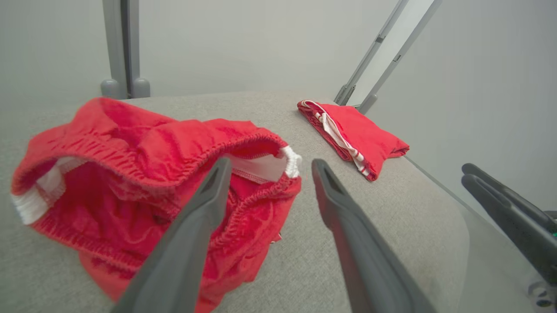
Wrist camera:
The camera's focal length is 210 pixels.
Operator: Can you tell me which is farther away, the surface at <468, 84> or the surface at <105, 241>?
Robot: The surface at <468, 84>, I'd say.
Operator: Is the surface at <224, 253> farther from the camera than the surface at <139, 147>?
Robot: yes
Operator: I'm trying to figure out if the surface at <494, 13> or the surface at <67, 291> is closer to the camera. Which?
Robot: The surface at <67, 291>, by the look of it.
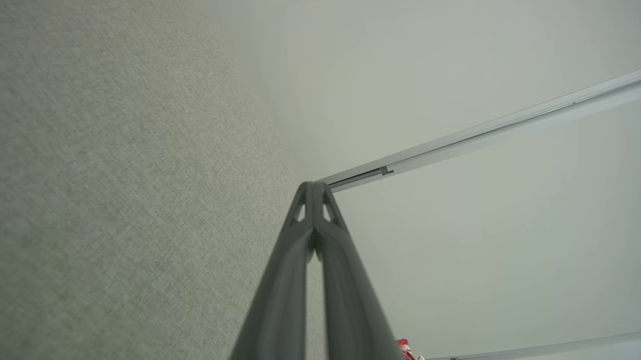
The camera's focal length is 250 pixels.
Operator: Can you tell me which is farther away, the surface at <378, 59> or the surface at <106, 96>?
Robot: The surface at <378, 59>, I'd say.
Operator: Is the surface at <500, 179> farther from the camera than the surface at <562, 115>?
Robot: yes
Operator: I'm trying to figure out if the surface at <311, 70> or the surface at <406, 205> is closer to the camera. Which?
Robot: The surface at <311, 70>, by the look of it.
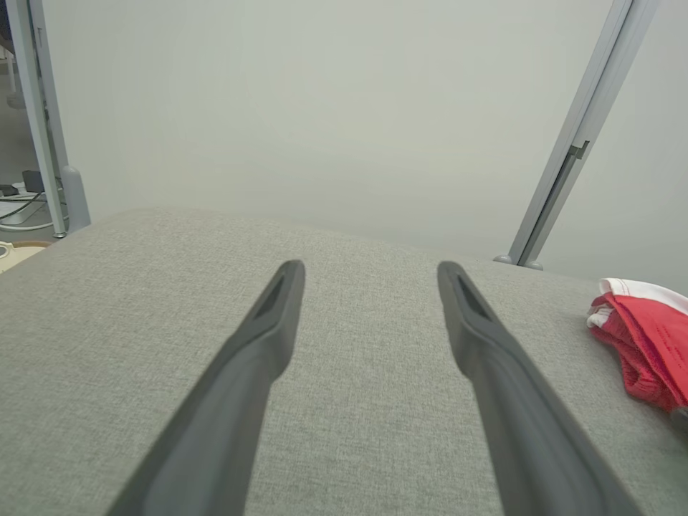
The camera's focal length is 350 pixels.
Operator: Can you tell me which is farther away, the surface at <48, 21> or the surface at <526, 28>?
Robot: The surface at <48, 21>, I'd say.
Operator: Is the surface at <188, 373> farther from the camera than the surface at <439, 190>?
Robot: no
Operator: I'm trying to figure out if the surface at <184, 86> or the surface at <626, 47> is closer to the camera. Which?
Robot: The surface at <626, 47>, by the look of it.
